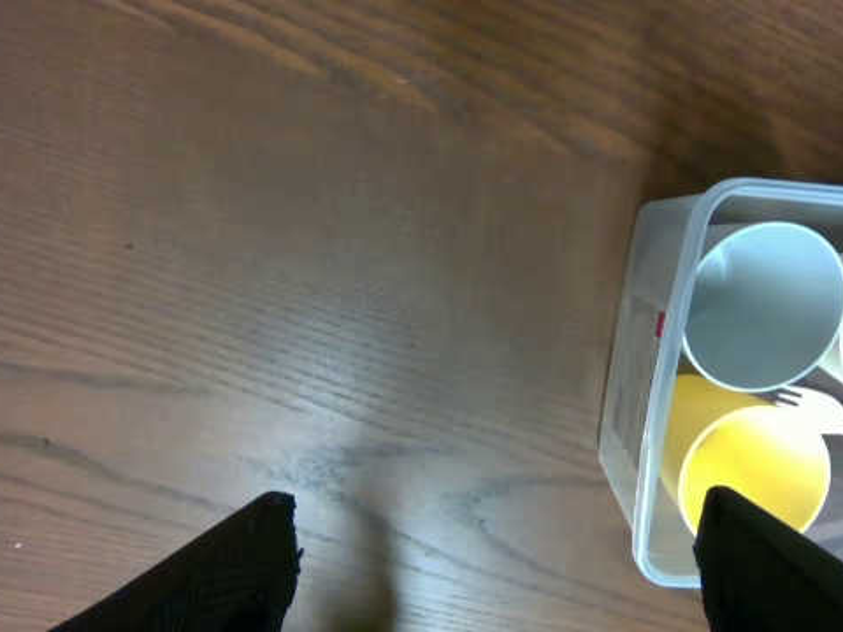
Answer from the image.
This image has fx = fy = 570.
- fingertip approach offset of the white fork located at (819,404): 22.9 cm.
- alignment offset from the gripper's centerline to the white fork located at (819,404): Right 21.2 cm; down 13.7 cm.
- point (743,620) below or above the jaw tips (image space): Below.
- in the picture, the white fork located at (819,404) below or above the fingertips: Above.
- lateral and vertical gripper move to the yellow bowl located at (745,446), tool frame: Right 12.5 cm; down 10.5 cm.
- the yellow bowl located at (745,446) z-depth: 27.4 cm.
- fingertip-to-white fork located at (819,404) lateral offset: Right 21.2 cm.
